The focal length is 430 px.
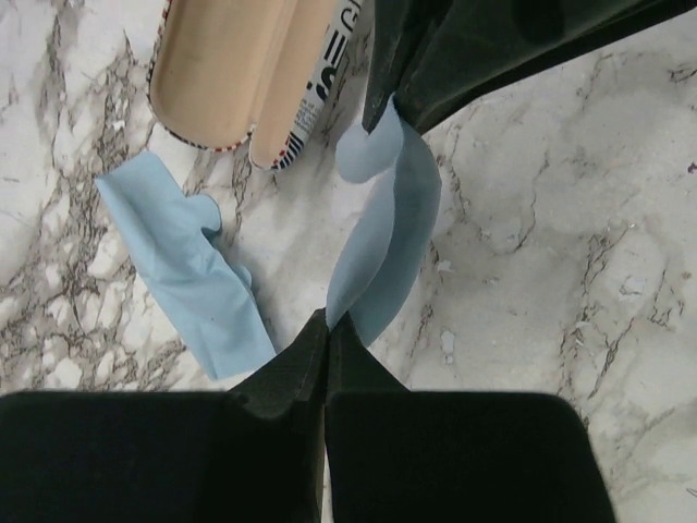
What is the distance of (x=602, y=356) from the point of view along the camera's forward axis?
0.727ft

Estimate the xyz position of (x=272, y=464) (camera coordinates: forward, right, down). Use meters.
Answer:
(0.051, -0.010, 0.024)

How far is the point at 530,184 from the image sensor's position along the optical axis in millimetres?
224

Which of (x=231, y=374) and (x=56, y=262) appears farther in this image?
(x=56, y=262)

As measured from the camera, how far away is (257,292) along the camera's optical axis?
10.20 inches

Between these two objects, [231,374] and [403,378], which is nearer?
[403,378]

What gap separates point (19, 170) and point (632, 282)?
15.24 inches

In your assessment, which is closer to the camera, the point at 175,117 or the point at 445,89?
the point at 445,89

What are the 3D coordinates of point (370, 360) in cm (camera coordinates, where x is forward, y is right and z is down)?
(9.8, 0.4, 2.1)

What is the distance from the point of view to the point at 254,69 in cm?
24.8

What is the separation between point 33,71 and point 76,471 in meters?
0.351

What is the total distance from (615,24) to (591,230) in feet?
0.487

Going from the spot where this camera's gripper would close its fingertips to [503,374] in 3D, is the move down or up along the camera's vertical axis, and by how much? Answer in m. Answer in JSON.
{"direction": "down", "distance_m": 0.040}

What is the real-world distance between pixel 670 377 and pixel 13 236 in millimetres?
413

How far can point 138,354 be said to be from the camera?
27.8 cm

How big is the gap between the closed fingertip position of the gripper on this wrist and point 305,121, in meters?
0.100

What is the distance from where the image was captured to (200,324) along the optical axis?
0.845 feet

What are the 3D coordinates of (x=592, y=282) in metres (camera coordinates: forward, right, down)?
(0.221, 0.125, 0.008)

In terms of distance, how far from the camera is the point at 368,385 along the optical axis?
8.3 centimetres

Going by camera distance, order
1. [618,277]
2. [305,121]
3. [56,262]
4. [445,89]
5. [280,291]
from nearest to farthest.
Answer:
[445,89]
[305,121]
[618,277]
[280,291]
[56,262]

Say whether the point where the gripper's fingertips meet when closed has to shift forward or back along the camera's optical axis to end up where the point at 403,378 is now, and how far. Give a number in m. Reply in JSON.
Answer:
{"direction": "forward", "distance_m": 0.094}

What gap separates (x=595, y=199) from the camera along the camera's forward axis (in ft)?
0.716

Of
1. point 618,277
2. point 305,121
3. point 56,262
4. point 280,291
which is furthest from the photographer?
point 56,262

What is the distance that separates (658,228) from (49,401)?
0.836 feet

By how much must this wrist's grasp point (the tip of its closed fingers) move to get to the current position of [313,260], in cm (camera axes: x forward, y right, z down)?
(10.2, -1.6, -2.2)

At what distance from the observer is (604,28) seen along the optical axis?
9.2 centimetres
